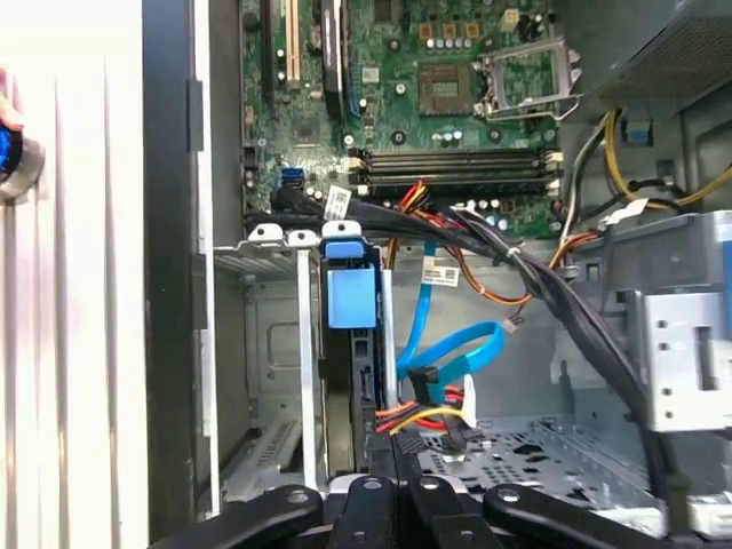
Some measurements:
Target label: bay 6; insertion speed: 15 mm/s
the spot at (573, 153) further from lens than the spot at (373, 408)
Yes.
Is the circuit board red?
No, the circuit board is green.
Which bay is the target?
Bay 6
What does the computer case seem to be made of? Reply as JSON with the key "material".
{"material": "metal"}
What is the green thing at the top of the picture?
It is a computer motherboard.
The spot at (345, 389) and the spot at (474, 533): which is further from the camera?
The spot at (345, 389).
